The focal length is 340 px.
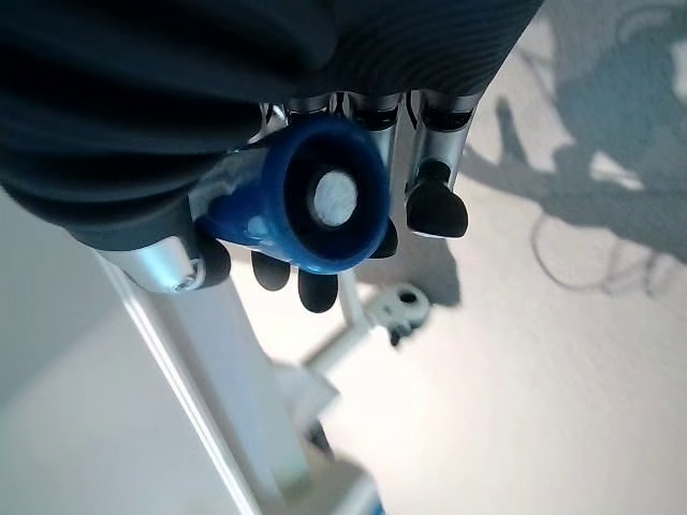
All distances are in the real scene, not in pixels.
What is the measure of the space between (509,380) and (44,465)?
644 mm

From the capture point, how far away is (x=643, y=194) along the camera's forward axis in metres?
0.40

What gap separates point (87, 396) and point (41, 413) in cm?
1.8

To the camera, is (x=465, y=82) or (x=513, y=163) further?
(x=513, y=163)

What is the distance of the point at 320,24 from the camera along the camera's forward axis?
0.05 m

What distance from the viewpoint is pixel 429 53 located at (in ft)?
0.25

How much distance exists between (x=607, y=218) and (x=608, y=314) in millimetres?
137

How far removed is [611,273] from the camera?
1.492 feet

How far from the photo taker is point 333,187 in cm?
7.4

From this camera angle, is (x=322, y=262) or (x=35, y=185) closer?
(x=35, y=185)

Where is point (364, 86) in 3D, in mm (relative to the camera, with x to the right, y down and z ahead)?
(10, -49, 89)

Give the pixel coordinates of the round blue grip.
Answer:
(322, 199)

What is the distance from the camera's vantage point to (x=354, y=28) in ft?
0.21

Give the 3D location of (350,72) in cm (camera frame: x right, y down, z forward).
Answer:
(0.5, -4.8, 8.1)

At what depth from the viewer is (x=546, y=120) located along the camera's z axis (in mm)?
443

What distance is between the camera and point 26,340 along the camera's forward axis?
5.65 inches

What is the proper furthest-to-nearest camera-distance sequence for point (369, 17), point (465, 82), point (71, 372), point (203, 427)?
point (203, 427) > point (71, 372) > point (465, 82) > point (369, 17)

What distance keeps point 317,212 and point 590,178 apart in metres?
0.50
